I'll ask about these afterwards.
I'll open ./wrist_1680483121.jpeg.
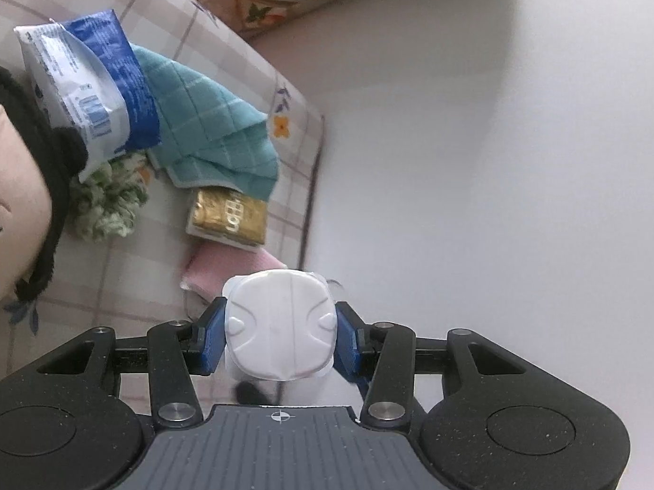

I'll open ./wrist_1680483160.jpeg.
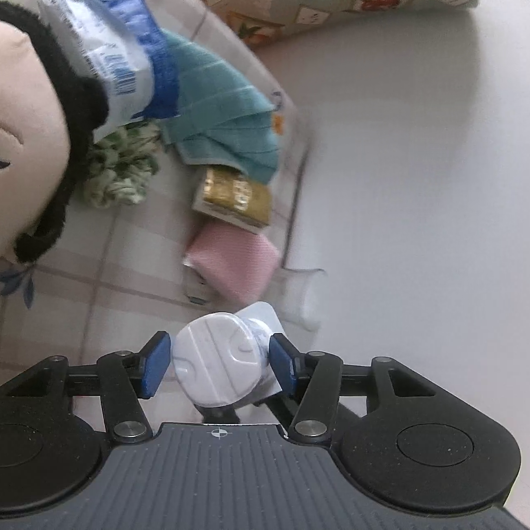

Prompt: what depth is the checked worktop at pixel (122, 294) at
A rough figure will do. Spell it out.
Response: Ten inches.

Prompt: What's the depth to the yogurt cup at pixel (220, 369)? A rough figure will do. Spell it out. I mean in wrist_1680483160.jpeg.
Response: Five inches.

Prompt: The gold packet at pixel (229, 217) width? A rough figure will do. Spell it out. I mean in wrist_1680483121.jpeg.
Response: Two inches.

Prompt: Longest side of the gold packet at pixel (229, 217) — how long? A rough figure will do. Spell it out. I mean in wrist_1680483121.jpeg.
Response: Three inches.

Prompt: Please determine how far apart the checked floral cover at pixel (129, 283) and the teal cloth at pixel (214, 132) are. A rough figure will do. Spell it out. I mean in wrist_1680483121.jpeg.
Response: Six inches.

